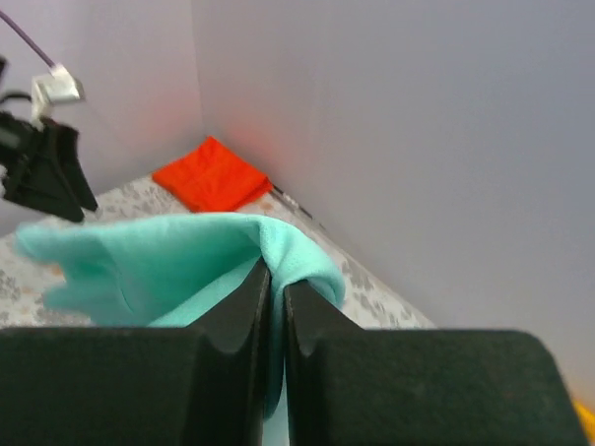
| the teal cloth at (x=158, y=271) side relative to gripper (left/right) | left |
